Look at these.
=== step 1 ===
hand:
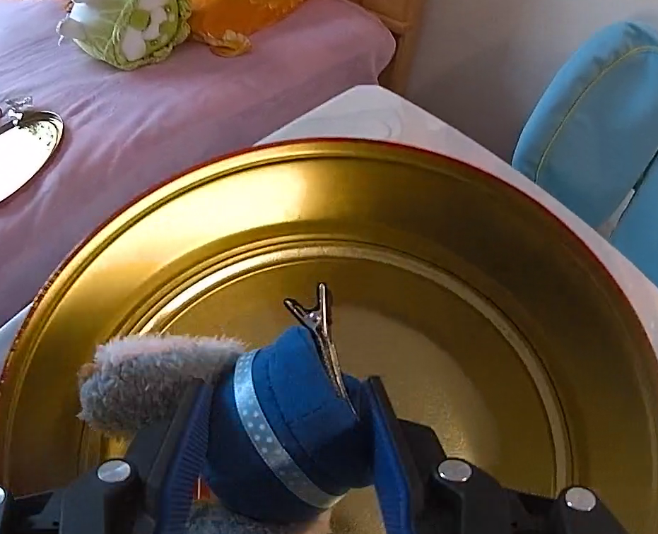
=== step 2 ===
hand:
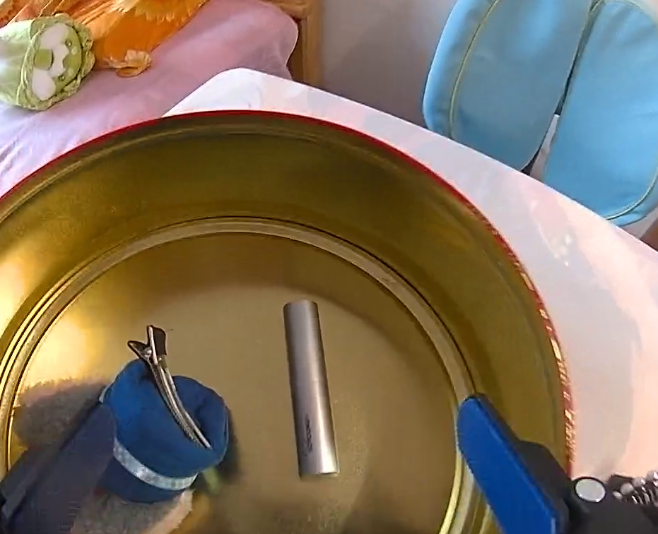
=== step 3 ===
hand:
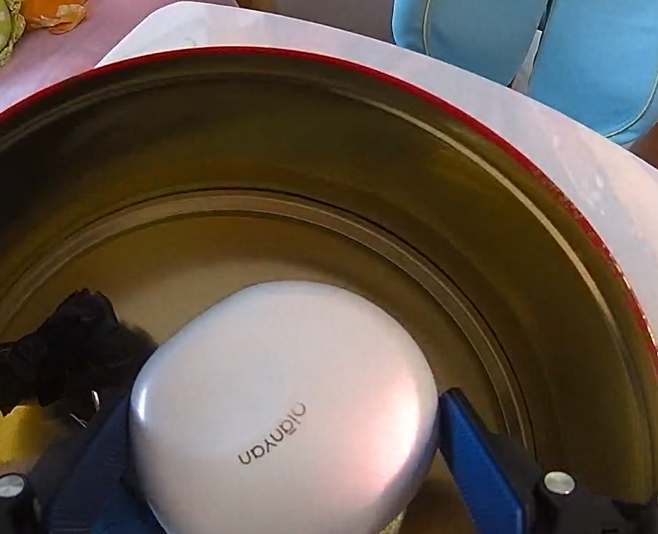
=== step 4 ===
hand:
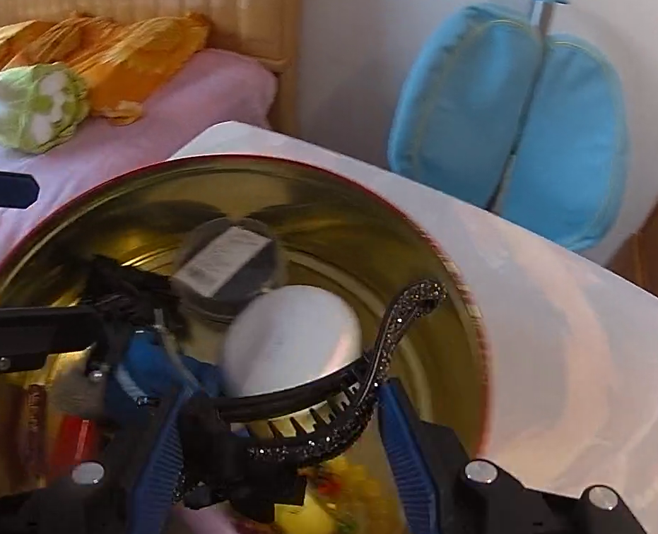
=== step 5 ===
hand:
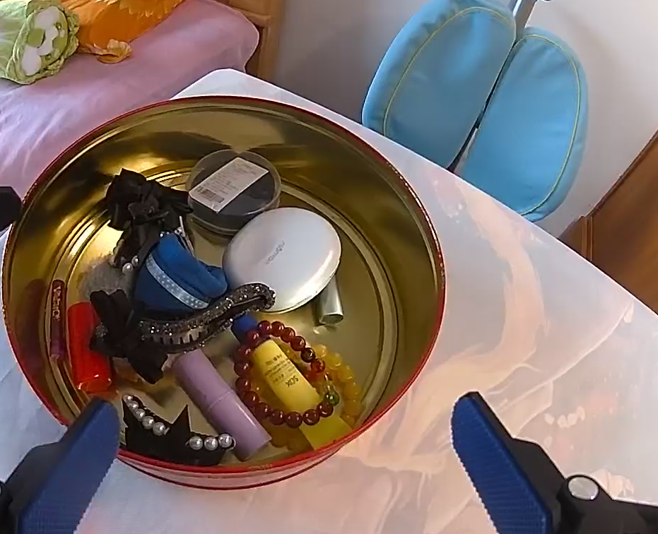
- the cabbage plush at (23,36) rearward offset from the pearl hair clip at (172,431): 43 centimeters
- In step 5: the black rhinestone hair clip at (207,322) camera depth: 24 centimeters
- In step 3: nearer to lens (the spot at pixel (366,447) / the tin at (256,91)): the spot at pixel (366,447)
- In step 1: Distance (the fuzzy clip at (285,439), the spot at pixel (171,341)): 5 centimeters
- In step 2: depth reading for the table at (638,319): 24 centimeters
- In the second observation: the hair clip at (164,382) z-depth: 16 centimeters
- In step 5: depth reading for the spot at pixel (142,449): 21 centimeters
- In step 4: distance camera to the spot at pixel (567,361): 28 centimeters
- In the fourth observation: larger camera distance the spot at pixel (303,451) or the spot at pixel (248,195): the spot at pixel (248,195)
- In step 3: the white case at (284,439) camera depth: 10 centimeters
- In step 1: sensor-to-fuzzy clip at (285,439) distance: 10 centimeters
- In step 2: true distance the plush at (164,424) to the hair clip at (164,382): 2 centimeters
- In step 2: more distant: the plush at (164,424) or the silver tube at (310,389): the silver tube
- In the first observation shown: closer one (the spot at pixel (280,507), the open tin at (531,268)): the spot at pixel (280,507)
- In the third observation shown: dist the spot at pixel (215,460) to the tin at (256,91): 11 centimeters
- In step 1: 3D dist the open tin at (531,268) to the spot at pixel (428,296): 7 centimeters
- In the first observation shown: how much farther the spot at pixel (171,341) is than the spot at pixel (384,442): 4 centimeters
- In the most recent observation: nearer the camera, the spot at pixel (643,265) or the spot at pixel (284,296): the spot at pixel (284,296)
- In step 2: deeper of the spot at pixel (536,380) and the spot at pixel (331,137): the spot at pixel (331,137)
